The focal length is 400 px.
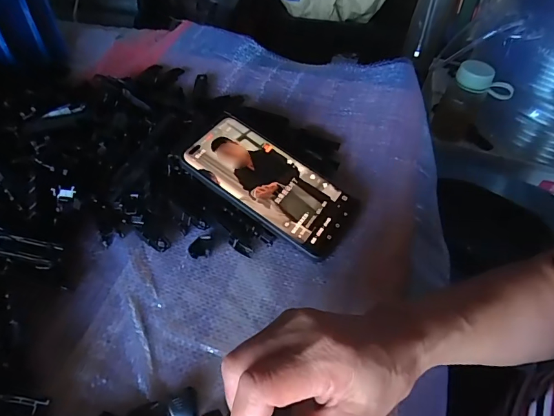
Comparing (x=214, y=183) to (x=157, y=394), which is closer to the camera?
(x=157, y=394)

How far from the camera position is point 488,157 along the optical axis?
810mm

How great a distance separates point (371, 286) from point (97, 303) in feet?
0.734

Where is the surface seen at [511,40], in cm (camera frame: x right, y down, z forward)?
(41.8, -30.2, 70.1)

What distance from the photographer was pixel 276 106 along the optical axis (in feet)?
1.597

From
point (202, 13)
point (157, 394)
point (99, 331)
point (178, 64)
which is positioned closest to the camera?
point (157, 394)

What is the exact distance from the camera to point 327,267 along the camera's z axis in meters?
0.344

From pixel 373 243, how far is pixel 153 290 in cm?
19.3

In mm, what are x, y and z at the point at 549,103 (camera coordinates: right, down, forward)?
(503, -195, 733)

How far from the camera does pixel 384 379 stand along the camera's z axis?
20.8 centimetres

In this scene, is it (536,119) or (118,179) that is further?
(536,119)

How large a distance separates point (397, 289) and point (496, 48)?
0.616 meters

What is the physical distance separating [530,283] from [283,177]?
213 millimetres

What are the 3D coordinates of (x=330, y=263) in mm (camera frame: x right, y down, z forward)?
(45, 47, 346)

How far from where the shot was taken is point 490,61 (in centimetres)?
74.1

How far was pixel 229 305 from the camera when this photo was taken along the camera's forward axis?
1.059 ft

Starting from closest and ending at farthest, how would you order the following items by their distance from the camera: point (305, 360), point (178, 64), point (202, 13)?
point (305, 360), point (178, 64), point (202, 13)

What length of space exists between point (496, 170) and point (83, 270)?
0.760 meters

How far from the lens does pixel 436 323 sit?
0.256 metres

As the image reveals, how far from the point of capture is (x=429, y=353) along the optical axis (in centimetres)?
23.8

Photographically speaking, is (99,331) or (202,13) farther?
(202,13)

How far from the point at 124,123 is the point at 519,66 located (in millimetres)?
703

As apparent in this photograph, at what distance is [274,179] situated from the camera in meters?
0.368
